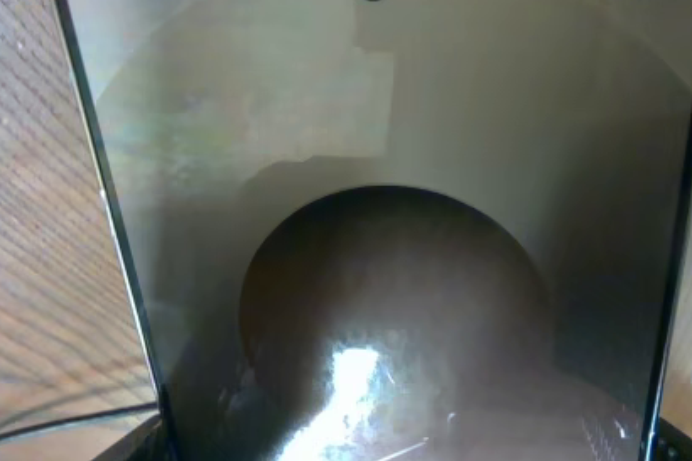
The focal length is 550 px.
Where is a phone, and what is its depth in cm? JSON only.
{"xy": [395, 125], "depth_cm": 7.2}
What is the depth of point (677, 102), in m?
0.067
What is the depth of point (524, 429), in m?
0.089
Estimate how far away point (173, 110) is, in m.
0.073
